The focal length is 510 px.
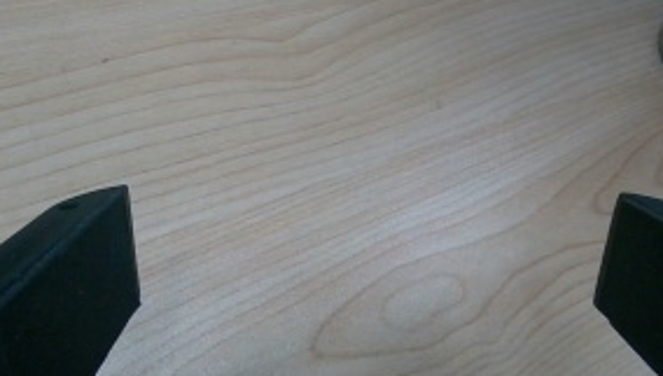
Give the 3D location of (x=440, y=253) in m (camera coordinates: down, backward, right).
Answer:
(0.018, -0.141, 0.030)

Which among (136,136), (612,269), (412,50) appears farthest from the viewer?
(412,50)

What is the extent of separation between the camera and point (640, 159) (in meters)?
0.17

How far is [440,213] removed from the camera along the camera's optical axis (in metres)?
0.15

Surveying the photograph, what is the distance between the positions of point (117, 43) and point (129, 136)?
5.3 cm

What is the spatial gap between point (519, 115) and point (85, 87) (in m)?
0.15

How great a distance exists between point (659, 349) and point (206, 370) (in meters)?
0.09

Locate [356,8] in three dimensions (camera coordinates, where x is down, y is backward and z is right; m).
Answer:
(-0.078, -0.220, 0.010)

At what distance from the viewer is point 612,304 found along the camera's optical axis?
0.09 meters

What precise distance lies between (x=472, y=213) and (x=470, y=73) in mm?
70

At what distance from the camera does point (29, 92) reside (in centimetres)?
16.9

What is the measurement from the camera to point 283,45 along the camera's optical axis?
0.20m

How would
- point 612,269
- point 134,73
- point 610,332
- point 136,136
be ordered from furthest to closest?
point 134,73, point 136,136, point 610,332, point 612,269

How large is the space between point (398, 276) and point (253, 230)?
0.137 feet

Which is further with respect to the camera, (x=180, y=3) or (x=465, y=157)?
(x=180, y=3)

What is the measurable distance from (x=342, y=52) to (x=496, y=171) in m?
0.08

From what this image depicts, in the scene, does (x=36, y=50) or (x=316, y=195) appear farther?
(x=36, y=50)

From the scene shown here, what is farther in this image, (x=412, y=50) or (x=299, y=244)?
(x=412, y=50)

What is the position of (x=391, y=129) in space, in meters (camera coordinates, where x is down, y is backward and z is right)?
(-0.020, -0.172, 0.020)

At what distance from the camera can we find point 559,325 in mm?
130

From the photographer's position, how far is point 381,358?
0.12 metres

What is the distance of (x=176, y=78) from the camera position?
180mm

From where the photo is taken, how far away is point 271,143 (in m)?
0.16
